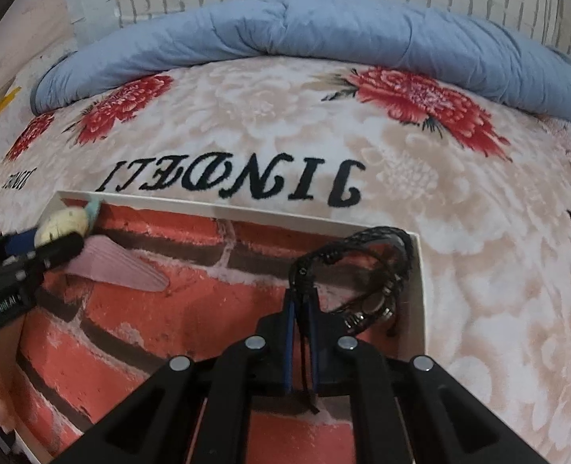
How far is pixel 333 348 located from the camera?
72 millimetres

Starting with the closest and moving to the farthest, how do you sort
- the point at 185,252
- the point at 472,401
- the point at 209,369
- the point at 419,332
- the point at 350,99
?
the point at 472,401 → the point at 209,369 → the point at 419,332 → the point at 185,252 → the point at 350,99

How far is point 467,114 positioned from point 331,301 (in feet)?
1.206

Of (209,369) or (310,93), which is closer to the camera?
(209,369)

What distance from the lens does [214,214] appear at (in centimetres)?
15.5

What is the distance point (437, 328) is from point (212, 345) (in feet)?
0.457

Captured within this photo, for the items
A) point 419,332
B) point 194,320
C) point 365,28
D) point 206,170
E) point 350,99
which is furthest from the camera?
point 365,28

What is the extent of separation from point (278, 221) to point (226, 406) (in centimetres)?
11.3

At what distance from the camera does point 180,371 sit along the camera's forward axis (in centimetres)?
5.8

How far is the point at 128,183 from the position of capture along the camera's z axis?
0.214 meters

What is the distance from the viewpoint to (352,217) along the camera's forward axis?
0.178 metres

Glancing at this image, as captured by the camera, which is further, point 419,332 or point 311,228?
point 311,228

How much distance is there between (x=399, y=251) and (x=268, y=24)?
47.8cm

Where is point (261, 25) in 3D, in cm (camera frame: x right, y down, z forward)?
(-5.3, -39.8, 34.9)

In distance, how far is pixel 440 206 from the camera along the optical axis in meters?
0.172

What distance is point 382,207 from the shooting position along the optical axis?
18.0 cm

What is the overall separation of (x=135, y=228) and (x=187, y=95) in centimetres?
25.9

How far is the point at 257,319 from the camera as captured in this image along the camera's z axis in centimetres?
13.8

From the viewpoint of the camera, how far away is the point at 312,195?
0.191 meters

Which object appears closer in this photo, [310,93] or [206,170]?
[206,170]

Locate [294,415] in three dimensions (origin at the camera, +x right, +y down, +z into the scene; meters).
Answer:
(0.003, 0.099, 0.105)

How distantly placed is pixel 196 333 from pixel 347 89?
34.7 cm

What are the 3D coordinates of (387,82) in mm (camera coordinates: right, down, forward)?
(165, -250, 326)
